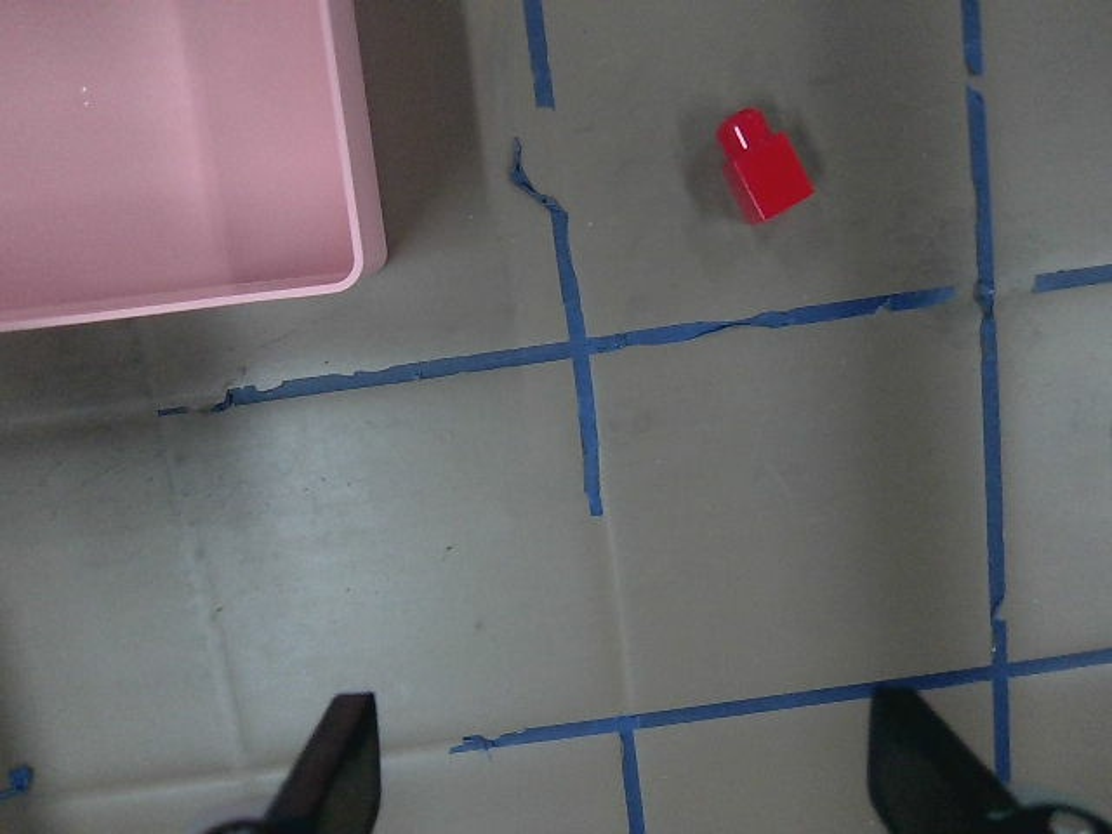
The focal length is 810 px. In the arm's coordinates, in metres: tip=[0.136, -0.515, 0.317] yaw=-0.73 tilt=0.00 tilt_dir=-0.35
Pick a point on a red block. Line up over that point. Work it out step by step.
Red block: pixel (767, 174)
Where the gripper would land: (579, 454)
Offset right in the picture ~ 0.101 m
Offset up in the picture ~ 0.153 m
Picture right, in the arm's axes = (cos(yaw), sin(yaw)) = (cos(-0.73), sin(-0.73)) = (0.745, -0.667)
Picture up, in the arm's axes = (-sin(yaw), cos(yaw)) = (0.667, 0.745)
Move = offset right * picture right + offset up * picture up = 0.101 * (0.745, -0.667) + 0.153 * (0.667, 0.745) = (0.177, 0.047) m
New position = tip + move = (0.136, -0.515) + (0.177, 0.047) = (0.313, -0.468) m
Distance to move = sqrt(0.177**2 + 0.047**2) = 0.183 m
Lined up before the move (within 0.02 m)? 0.183 >= 0.02, so no
